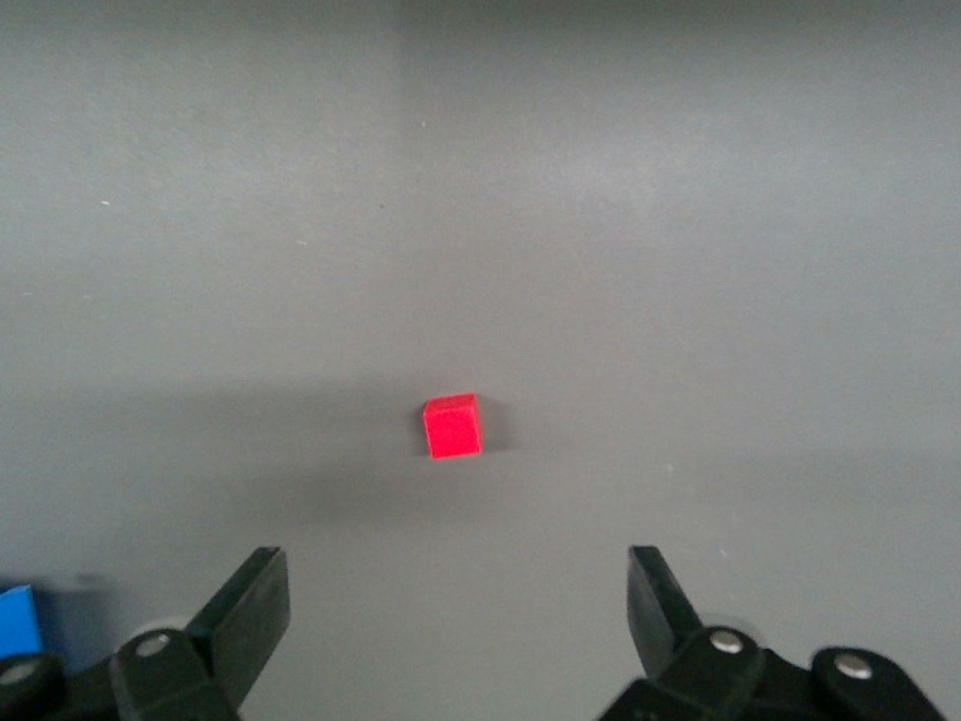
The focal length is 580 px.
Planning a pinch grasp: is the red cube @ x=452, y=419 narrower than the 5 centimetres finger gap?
yes
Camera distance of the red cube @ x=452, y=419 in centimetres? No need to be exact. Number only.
41
